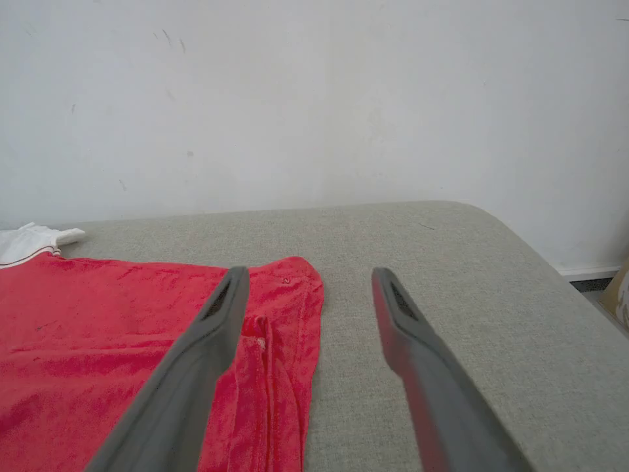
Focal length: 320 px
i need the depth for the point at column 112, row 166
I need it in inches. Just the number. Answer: 20.3
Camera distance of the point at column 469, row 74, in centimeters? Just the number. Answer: 48.8
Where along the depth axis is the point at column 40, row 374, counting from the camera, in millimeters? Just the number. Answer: 224
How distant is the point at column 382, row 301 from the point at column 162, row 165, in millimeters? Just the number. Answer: 524
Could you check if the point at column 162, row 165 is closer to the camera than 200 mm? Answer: No
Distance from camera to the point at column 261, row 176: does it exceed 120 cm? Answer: No
